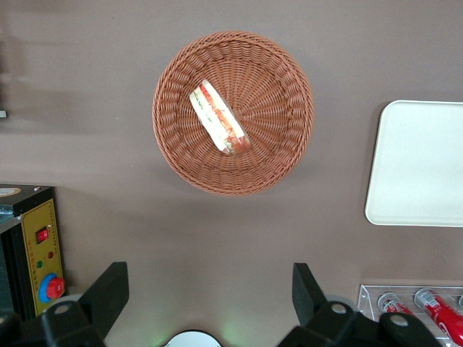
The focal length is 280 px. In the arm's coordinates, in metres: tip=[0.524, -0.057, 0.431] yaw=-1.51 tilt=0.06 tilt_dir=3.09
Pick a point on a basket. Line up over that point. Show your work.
Basket: pixel (289, 144)
Spot straight below the gripper: (227, 157)
Gap right in the image ≈ 0.122 m
Gap up in the image ≈ 0.025 m
Image right, in the arm's axes = (cos(yaw), sin(yaw)) = (cos(-1.51), sin(-1.51)) = (0.061, -0.998)
Image up, in the arm's axes = (-sin(yaw), cos(yaw)) = (0.998, 0.061)
Move = gap right × image right + gap up × image up = 0.122 × (0.061, -0.998) + 0.025 × (0.998, 0.061) = (0.032, -0.120) m
New position = tip + move = (0.524, -0.057) + (0.032, -0.120) = (0.556, -0.177) m
Length of the move = √(0.032² + (-0.120)²) = 0.124 m
Lined up before moving (within 0.02 m)? 0.124 ≥ 0.02, so no
